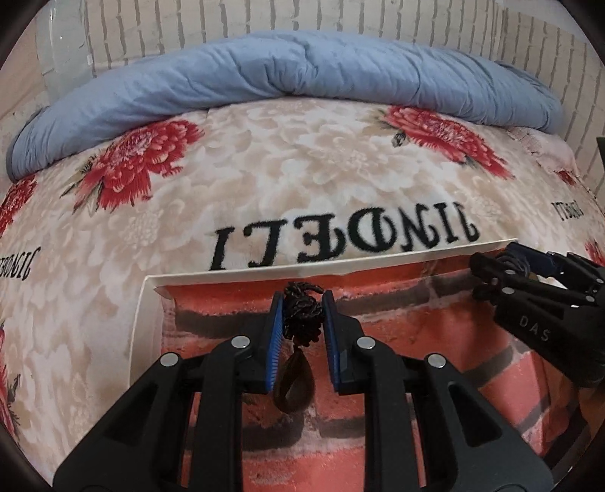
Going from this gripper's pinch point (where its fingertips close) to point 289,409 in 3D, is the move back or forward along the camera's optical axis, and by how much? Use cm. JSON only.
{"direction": "back", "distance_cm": 2.5}

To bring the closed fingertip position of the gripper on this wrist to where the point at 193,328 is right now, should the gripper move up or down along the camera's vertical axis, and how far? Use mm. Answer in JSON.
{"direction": "down", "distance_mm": 25}

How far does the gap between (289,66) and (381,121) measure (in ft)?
0.670

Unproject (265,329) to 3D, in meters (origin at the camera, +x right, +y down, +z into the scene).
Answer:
(-0.014, 0.033, 0.083)

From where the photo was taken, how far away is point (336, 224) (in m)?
0.206

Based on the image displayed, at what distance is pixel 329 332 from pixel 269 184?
18.4 cm

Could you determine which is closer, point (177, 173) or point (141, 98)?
point (177, 173)

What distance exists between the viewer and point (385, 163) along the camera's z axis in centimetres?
27.0

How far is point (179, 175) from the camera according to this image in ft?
0.844

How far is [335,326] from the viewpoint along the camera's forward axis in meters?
0.085

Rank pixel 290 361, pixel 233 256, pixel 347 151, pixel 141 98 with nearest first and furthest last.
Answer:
1. pixel 290 361
2. pixel 233 256
3. pixel 347 151
4. pixel 141 98

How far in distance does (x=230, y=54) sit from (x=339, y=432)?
1.835ft

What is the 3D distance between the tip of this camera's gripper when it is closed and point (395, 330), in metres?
0.072

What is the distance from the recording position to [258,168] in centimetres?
25.6

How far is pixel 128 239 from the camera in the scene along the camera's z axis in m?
0.189

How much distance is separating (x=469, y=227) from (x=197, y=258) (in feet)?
0.907

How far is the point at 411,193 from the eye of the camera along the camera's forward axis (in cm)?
23.5

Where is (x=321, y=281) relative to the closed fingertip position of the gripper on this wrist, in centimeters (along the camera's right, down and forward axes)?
(1.3, -0.8, 2.3)

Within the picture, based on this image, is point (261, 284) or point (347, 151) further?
point (347, 151)

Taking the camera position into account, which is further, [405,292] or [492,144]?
[492,144]

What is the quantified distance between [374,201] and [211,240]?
0.159 metres

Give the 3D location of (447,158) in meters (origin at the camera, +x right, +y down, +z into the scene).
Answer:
(0.221, -0.126, 0.292)

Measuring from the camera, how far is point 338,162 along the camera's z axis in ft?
0.873

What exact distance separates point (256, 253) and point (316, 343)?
3.38 inches

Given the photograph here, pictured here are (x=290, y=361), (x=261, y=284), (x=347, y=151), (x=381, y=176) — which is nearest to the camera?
(x=290, y=361)

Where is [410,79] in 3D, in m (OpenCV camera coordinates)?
(0.238, -0.355, 0.383)

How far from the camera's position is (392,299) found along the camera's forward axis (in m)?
0.161
